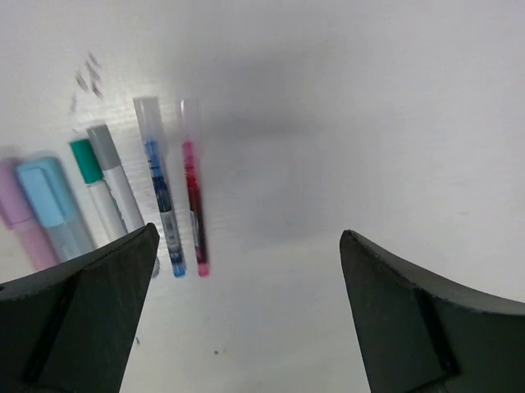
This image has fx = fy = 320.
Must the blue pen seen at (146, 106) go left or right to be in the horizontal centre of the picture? right
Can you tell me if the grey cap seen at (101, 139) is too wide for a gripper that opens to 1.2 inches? no
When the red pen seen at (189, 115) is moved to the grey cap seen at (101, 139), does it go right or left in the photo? left
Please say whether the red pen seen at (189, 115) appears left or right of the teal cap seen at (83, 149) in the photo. right
